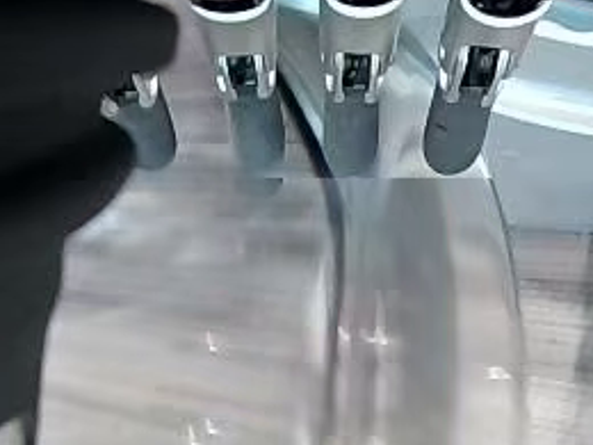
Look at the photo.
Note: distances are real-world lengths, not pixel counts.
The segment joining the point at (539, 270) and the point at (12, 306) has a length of 22.6 inches.
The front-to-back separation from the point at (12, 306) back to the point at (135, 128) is 4.7 inches.
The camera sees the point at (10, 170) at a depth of 2.5 inches.
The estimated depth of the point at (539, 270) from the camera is 23.5 inches.
